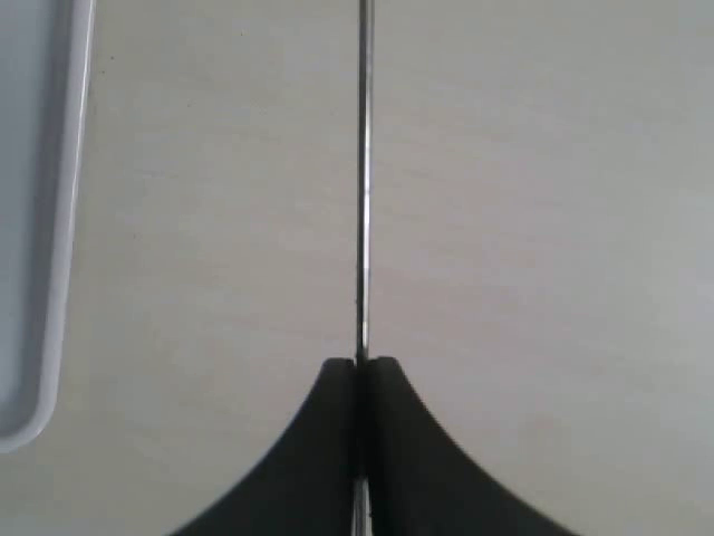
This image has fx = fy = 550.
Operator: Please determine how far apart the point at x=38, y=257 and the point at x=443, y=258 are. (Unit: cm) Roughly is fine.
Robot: 16 cm
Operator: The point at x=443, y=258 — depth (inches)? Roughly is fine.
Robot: 9 in
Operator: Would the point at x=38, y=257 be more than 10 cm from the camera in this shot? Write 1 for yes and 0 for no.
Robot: 1
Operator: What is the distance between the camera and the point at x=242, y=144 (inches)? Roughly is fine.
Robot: 8 in
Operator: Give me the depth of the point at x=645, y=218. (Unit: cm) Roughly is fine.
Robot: 22 cm
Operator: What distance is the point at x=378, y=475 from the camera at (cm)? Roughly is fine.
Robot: 9 cm
